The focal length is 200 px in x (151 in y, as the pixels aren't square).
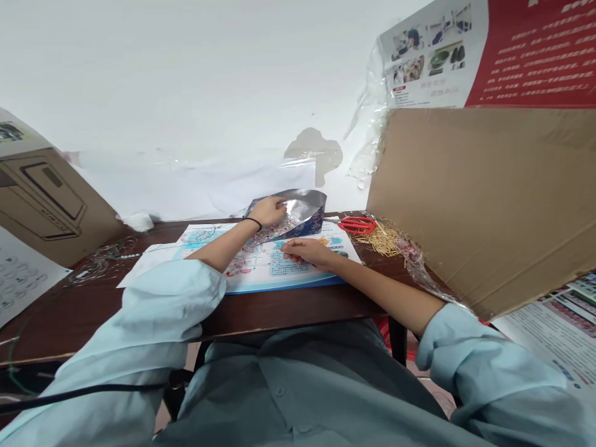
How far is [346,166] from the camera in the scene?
518mm

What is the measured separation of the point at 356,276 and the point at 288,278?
0.446ft

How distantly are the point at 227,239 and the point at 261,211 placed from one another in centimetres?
11.1

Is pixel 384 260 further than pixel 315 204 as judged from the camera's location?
No

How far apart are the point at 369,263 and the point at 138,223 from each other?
58.7 cm

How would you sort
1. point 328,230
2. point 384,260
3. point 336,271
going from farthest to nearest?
point 328,230 → point 384,260 → point 336,271

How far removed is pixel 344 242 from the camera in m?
0.481

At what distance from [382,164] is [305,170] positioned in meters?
0.193

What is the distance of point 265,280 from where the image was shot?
0.385m

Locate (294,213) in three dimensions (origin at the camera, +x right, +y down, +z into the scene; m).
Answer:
(-0.006, -0.039, 0.575)

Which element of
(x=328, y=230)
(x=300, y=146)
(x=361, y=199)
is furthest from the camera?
(x=361, y=199)

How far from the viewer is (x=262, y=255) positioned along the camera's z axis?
0.453 metres

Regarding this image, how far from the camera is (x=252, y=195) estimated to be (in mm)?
546

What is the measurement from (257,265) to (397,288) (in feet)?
0.901

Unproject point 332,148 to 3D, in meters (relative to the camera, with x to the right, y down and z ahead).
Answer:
(0.086, -0.243, 0.479)

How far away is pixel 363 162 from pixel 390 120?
13.1cm

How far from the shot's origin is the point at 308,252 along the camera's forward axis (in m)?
0.356

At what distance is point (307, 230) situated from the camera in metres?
0.496

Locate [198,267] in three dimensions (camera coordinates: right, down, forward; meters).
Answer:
(-0.128, 0.076, 0.272)

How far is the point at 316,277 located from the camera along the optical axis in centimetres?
38.7

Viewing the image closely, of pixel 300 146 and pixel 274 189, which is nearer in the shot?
pixel 300 146

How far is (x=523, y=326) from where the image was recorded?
0.804 ft

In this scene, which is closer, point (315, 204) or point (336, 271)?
point (336, 271)
